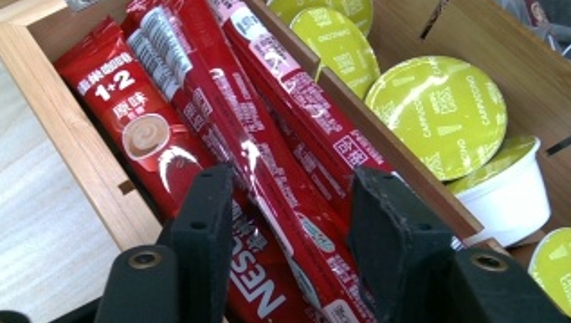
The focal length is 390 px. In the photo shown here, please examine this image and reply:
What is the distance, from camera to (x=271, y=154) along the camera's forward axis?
10.9 cm

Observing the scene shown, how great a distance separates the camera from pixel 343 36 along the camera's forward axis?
17.3 centimetres

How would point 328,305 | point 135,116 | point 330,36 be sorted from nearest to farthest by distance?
point 328,305, point 135,116, point 330,36

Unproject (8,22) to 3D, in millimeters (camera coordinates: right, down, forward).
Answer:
(-90, -45, 123)

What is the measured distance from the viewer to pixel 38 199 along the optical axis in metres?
0.17

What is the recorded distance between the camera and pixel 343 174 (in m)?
0.11

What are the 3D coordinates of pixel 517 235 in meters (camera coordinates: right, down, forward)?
(0.082, 0.026, 0.143)

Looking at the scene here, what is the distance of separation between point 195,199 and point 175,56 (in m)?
0.06

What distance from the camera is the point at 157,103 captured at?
0.12m

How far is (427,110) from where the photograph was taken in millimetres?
160

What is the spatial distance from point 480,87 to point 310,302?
11.4cm

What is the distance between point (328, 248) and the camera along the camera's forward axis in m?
0.09

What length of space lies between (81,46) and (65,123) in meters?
0.04

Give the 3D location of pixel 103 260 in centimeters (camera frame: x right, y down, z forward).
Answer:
(-8.0, 4.3, 16.4)

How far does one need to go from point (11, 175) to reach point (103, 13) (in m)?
0.10

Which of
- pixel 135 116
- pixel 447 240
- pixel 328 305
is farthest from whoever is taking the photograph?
pixel 135 116

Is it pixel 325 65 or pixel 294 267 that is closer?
pixel 294 267

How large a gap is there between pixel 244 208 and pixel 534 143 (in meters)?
0.11

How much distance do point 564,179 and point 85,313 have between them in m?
0.17

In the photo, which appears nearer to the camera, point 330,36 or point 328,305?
point 328,305

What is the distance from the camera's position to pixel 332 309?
9.0 cm

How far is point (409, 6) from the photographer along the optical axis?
172 mm
